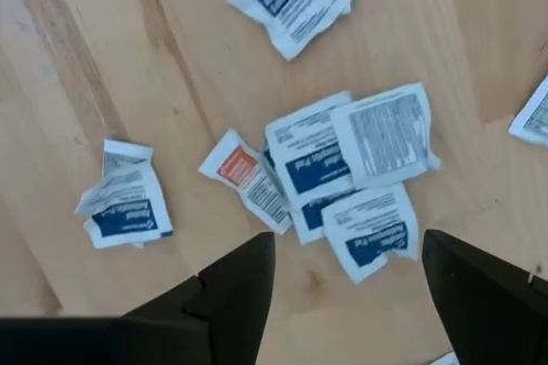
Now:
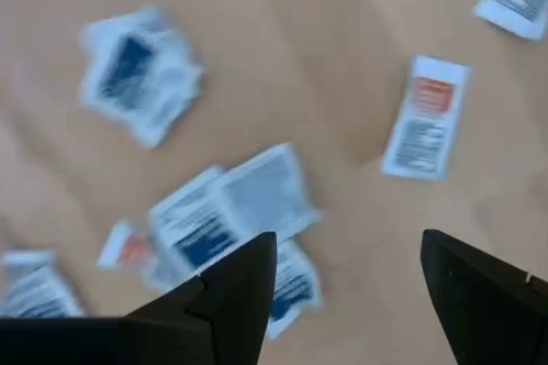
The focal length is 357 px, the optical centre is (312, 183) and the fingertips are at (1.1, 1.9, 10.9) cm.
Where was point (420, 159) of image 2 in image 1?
out of view
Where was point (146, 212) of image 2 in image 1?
[262, 126]
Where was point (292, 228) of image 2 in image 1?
[405, 172]
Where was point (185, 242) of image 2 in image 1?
[298, 163]
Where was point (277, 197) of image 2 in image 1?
[399, 137]
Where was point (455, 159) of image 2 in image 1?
out of view
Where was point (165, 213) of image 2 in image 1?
[285, 129]
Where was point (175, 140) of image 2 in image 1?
[313, 56]
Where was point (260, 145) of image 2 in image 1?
[397, 79]
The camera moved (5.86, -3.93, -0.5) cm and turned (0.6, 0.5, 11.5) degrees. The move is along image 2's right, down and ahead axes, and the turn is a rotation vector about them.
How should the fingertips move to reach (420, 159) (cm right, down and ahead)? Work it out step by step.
In image 1: out of view, so can't triangulate
Depth: about 19.1 cm
Right of the camera = (x - centre x) * depth / focal length = (420 - 312) * 19.1 / 357 = 5.8 cm
Down from the camera = (y - centre y) * depth / focal length = (159 - 183) * 19.1 / 357 = -1.3 cm
Offset = (right, down, depth) - fingertips = (5.8, -1.3, 19.1) - (1.1, 1.9, 10.9) = (4.7, -3.2, 8.2) cm
Between the fingers? no
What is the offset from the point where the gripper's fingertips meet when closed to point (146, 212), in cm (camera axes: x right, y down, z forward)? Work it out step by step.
In image 1: (262, 126)
Lens distortion: small
Corrected for the turn = (262, 126) rotated by (-0.6, -0.5, -11.5) degrees = (249, 141)
Parallax in x = 249 - 146 = 103 px
Pixels from centre = 249 - 312 = -63 px
Depth = (focal length * move right - pixels from centre * move ahead) / parallax = (357 * 5.86 - (-63) * (-0.5)) / 103 = (2092.02 - 31.5) / 103 = 2060.52 / 103 = 20.0 cm
Right of the camera = (x - centre x) * depth / focal length = (146 - 312) * 20.0 / 357 = -9.3 cm
Down from the camera = (y - centre y) * depth / focal length = (212 - 183) * 20.0 / 357 = 1.6 cm
Offset = (right, down, depth) - fingertips = (-9.3, 1.6, 20.0) - (1.1, 1.9, 10.9) = (-10.4, -0.3, 9.1) cm
Between the fingers? no
